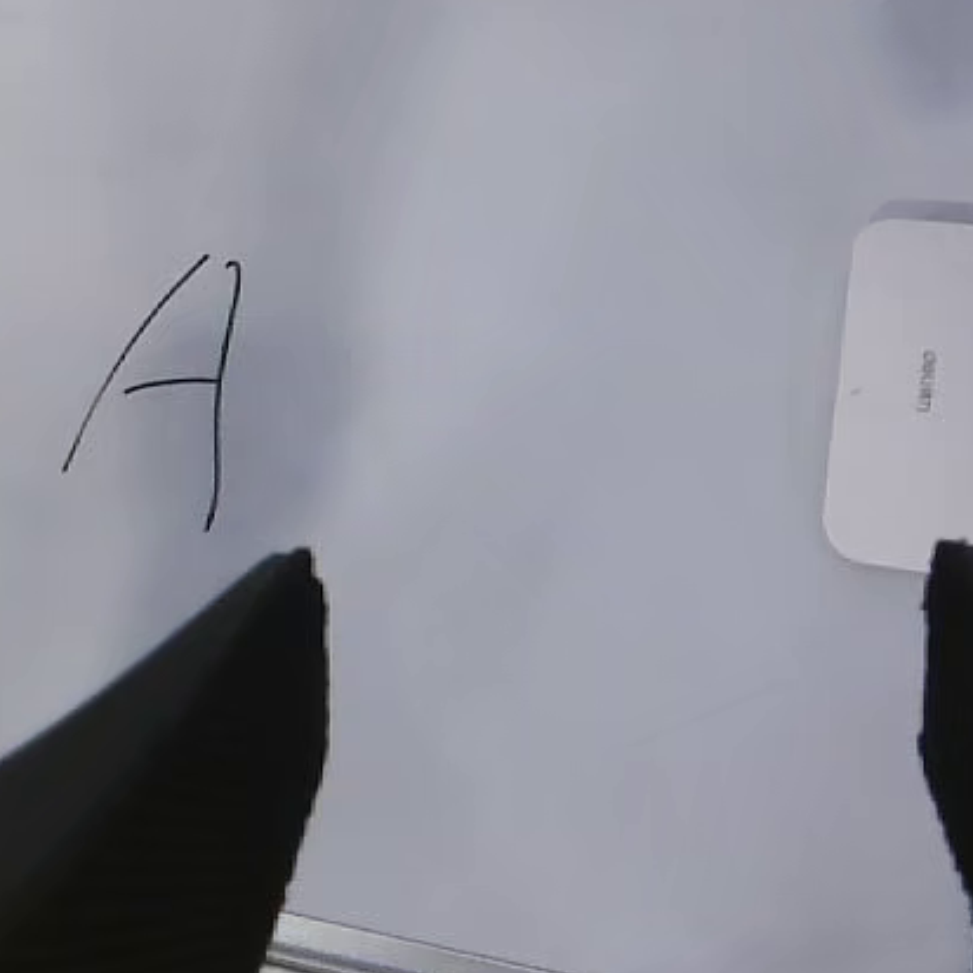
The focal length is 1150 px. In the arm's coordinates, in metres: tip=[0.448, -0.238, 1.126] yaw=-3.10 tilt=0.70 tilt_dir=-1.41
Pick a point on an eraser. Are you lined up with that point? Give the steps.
Eraser: pixel (929, 389)
Spot straight below the gripper: (687, 670)
Offset right in the picture ~ 0.092 m
Offset up in the picture ~ 0.099 m
Picture right, in the arm's axes = (cos(yaw), sin(yaw)) = (cos(-3.10), sin(-3.10)) = (-0.999, -0.042)
Picture up, in the arm's axes = (-sin(yaw), cos(yaw)) = (0.042, -0.999)
Move = offset right * picture right + offset up * picture up = 0.092 * (-0.999, -0.042) + 0.099 * (0.042, -0.999) = (-0.088, -0.103) m
New position = tip + move = (0.448, -0.238) + (-0.088, -0.103) = (0.360, -0.341) m
Length of the move = sqrt((-0.088)**2 + (-0.103)**2) = 0.135 m
Lined up (within 0.02 m)? 0.135 >= 0.02, so no
